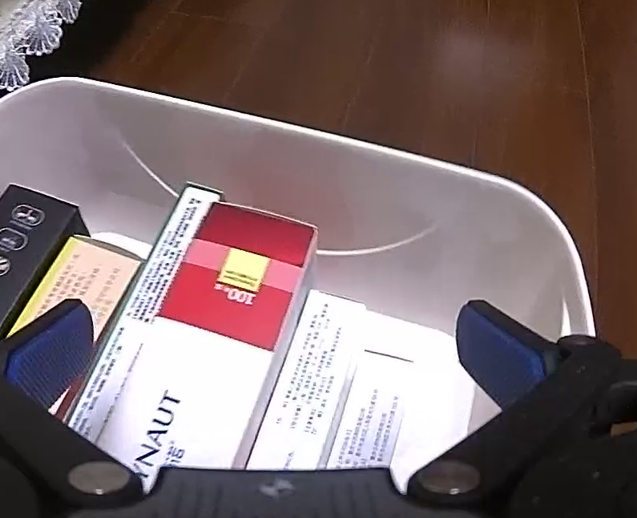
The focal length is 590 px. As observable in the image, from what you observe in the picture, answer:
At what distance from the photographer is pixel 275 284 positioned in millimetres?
222

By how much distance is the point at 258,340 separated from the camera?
209 millimetres

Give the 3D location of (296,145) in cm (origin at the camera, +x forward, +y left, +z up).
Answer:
(25.6, 0.9, 4.9)

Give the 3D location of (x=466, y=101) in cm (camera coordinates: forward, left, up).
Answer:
(68.0, -17.9, 18.3)

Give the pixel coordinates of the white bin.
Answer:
[545, 225]

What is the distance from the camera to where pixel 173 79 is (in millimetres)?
690

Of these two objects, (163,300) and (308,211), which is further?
(308,211)

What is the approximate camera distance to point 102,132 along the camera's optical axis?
0.28 m

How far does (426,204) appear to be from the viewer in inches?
10.20

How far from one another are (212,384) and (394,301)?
0.13 metres

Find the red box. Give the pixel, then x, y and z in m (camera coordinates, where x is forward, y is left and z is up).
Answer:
[239, 281], at (0.222, 0.029, -0.009)

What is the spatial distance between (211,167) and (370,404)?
13.4 centimetres

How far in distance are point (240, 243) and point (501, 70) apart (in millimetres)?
602

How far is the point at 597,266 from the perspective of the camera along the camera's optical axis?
555 millimetres

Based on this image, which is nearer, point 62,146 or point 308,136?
point 308,136

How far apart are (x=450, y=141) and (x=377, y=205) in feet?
1.34

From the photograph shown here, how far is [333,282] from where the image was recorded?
315 millimetres

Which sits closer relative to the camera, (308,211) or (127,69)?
(308,211)

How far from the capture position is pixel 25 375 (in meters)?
0.10
